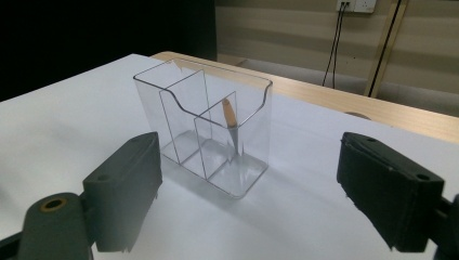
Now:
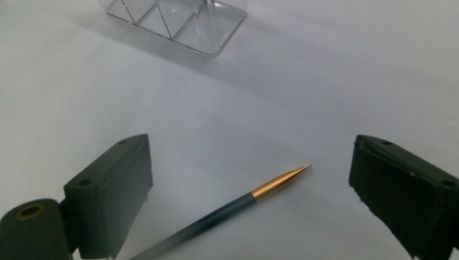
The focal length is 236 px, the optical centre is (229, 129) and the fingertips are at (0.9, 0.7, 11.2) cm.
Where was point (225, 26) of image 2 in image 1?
[251, 174]
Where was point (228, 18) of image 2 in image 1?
[254, 168]
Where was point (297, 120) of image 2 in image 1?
out of view
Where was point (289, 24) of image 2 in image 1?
[302, 177]
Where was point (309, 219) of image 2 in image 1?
out of view
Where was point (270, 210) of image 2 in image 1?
out of view
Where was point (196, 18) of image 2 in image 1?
[229, 165]
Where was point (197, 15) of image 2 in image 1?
[230, 162]
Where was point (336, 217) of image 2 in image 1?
out of view
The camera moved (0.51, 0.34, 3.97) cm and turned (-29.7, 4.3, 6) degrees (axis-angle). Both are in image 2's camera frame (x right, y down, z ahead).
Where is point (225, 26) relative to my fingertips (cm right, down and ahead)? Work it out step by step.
In image 1: (251, 174)
Lens distortion: small
Corrected for the turn = (251, 174) rotated by (29.7, -4.3, -6) degrees = (231, 47)
Disparity in y = 47 - 26 = 21 px
Pixels from centre = 47 - 129 = -82 px
Depth = (focal length × move down - pixels from centre × move ahead) / disparity = (236 × 0.34 - (-82) × 3.97) / 21 = (80.24 - (-325.54)) / 21 = 405.78 / 21 = 19.3 cm
Right of the camera = (x - centre x) × depth / focal length = (225 - 229) × 19.3 / 236 = -0.3 cm
Down from the camera = (y - centre y) × depth / focal length = (26 - 129) × 19.3 / 236 = -8.4 cm
Offset = (right, down, depth) - fingertips = (-0.3, -8.4, 19.3) - (0.9, 0.7, 11.2) = (-1.2, -9.1, 8.1) cm
Between the fingers? no
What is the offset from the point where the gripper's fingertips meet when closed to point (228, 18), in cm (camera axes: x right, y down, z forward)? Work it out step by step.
In image 1: (254, 168)
Lens distortion: small
Corrected for the turn = (254, 168) rotated by (29.7, -4.3, -6) degrees = (234, 40)
Disparity in y = 40 - 18 = 22 px
Pixels from centre = 40 - 129 = -89 px
Depth = (focal length × move down - pixels from centre × move ahead) / disparity = (236 × 0.34 - (-89) × 3.97) / 22 = (80.24 - (-353.33)) / 22 = 433.57 / 22 = 19.7 cm
Right of the camera = (x - centre x) × depth / focal length = (228 - 229) × 19.7 / 236 = -0.1 cm
Down from the camera = (y - centre y) × depth / focal length = (18 - 129) × 19.7 / 236 = -9.3 cm
Offset = (right, down, depth) - fingertips = (-0.1, -9.3, 19.7) - (0.9, 0.7, 11.2) = (-1.0, -10.0, 8.5) cm
Between the fingers? no
